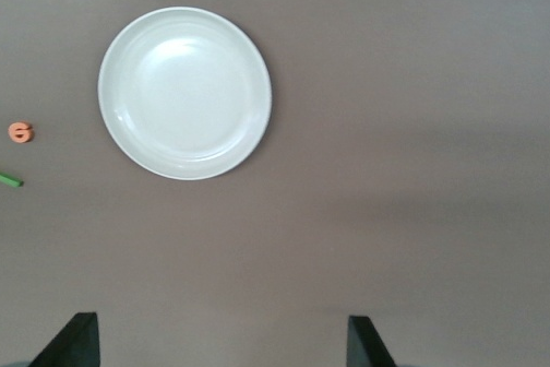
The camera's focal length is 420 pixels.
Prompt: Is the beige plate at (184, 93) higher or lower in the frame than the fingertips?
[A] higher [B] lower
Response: A

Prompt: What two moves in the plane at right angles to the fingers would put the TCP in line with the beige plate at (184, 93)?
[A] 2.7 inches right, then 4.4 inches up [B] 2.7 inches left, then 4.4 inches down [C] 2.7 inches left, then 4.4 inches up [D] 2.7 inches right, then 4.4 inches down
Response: C

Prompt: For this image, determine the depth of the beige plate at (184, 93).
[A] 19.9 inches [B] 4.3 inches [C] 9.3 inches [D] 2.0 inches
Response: A

